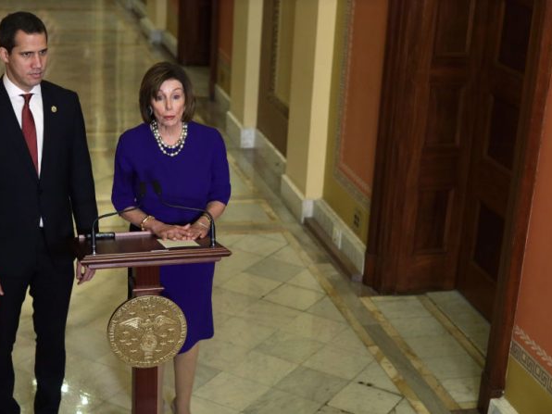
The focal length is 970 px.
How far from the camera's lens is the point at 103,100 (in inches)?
420

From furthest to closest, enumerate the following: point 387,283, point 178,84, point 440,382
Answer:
point 387,283, point 440,382, point 178,84

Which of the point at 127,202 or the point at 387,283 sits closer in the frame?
the point at 127,202

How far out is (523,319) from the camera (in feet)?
14.8

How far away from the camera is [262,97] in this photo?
9.30 meters

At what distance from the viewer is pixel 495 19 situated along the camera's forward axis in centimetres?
572

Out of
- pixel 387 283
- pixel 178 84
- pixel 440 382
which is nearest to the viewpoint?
pixel 178 84

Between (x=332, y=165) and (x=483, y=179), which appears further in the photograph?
(x=332, y=165)

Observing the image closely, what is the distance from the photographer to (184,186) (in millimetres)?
3898

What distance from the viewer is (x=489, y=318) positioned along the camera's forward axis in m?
5.92

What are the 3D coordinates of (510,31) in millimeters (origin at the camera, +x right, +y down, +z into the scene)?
(1354, -1010, 5578)

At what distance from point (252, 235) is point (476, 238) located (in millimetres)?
1791

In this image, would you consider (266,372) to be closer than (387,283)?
Yes

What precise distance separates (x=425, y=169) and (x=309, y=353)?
141 cm

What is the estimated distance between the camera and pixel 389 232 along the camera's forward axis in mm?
6082

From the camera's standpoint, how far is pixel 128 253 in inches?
133

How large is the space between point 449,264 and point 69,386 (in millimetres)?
2624

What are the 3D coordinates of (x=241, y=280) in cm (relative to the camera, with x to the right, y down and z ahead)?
(-23, 48, 635)

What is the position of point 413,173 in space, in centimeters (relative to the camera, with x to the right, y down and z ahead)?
(85, -21, 595)

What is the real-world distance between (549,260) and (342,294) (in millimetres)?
2094

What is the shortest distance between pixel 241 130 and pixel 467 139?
12.6ft

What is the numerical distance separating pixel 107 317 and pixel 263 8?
14.4ft

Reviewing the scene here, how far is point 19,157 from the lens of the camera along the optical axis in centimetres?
377
